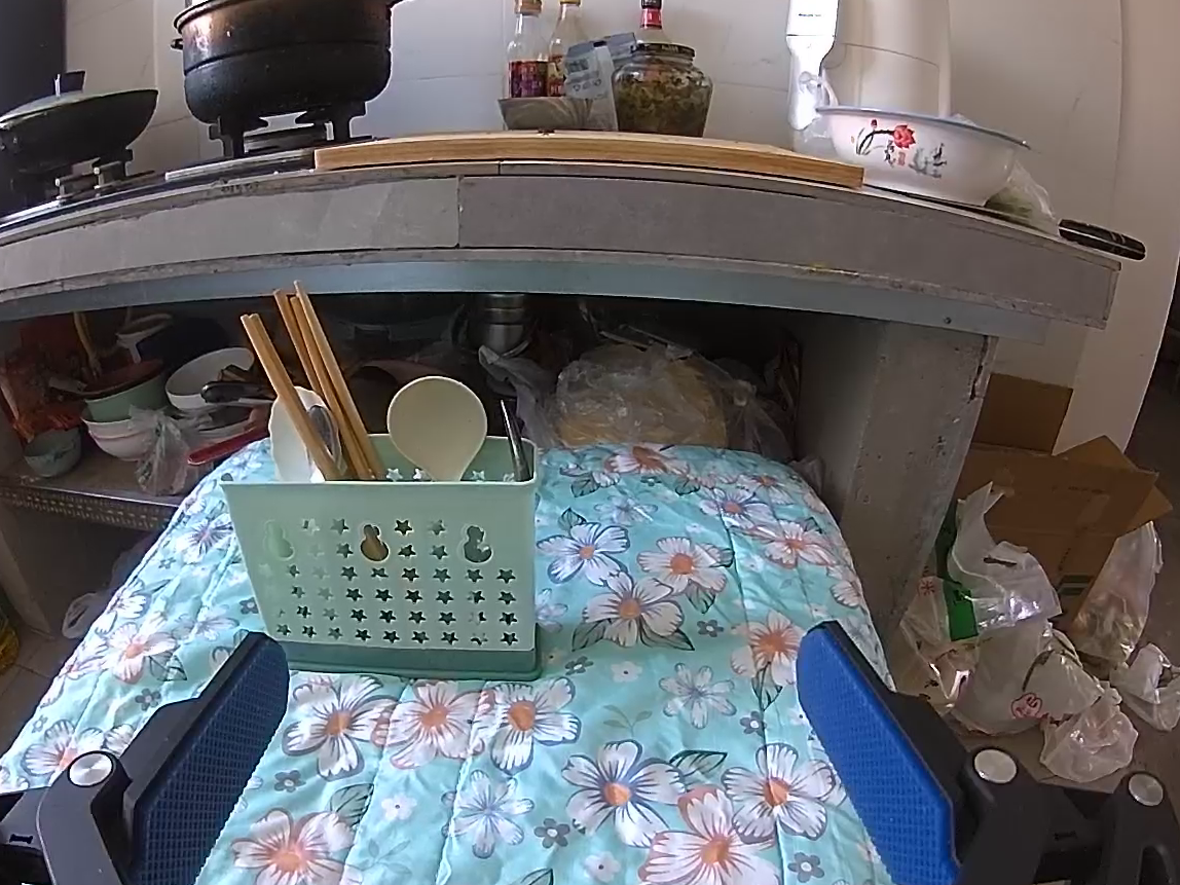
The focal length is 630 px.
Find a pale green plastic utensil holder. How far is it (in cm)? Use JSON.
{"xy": [404, 578], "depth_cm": 36.0}
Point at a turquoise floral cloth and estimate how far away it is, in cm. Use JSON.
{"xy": [610, 884], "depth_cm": 26.5}
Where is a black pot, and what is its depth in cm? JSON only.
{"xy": [279, 48], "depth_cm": 54.9}
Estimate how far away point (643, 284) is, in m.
0.50
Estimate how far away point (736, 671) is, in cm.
37.3
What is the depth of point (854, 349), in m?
0.59
